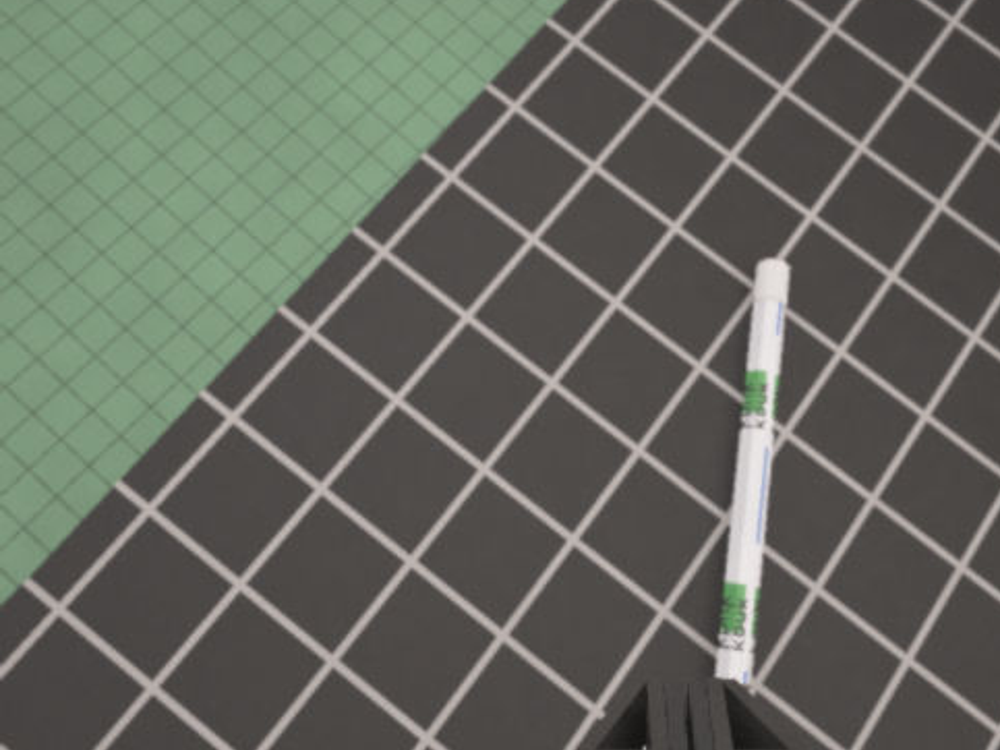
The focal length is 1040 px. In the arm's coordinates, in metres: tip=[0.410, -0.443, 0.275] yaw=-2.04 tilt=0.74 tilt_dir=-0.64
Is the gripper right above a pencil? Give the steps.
Pencil: pixel (752, 475)
Spot straight below the gripper: (530, 660)
Offset right in the picture ≈ 0.066 m
Offset up in the picture ≈ 0.053 m
Picture right, in the arm's axes = (cos(yaw), sin(yaw)) = (cos(-2.04), sin(-2.04)) = (-0.452, -0.892)
Picture up, in the arm's axes = (-sin(yaw), cos(yaw)) = (0.892, -0.452)
Move = offset right × picture right + offset up × picture up = 0.066 × (-0.452, -0.892) + 0.053 × (0.892, -0.452) = (0.017, -0.083) m
Goal = tip + move = (0.410, -0.443) + (0.017, -0.083) = (0.427, -0.526) m
Length of the move = √(0.017² + (-0.083)²) = 0.085 m
Lined up (within 0.02 m)? 0.085 ≥ 0.02, so no
